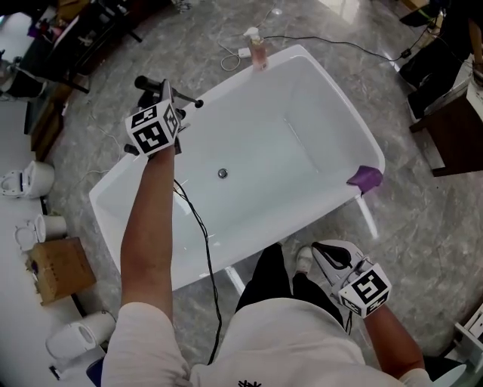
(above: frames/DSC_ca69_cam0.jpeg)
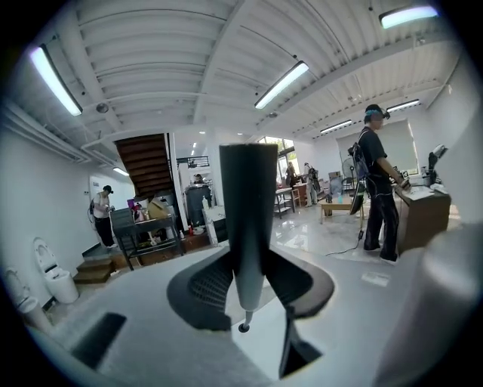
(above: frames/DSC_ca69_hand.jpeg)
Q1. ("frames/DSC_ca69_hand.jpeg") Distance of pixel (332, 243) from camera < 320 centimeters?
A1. yes

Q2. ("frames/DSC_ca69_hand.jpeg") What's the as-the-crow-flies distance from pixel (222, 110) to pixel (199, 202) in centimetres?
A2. 218

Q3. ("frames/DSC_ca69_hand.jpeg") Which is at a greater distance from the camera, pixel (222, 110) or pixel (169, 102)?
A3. pixel (222, 110)

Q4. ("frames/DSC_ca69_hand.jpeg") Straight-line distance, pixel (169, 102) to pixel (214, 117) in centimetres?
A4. 110

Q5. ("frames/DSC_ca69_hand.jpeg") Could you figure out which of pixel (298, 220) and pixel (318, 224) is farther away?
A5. pixel (298, 220)

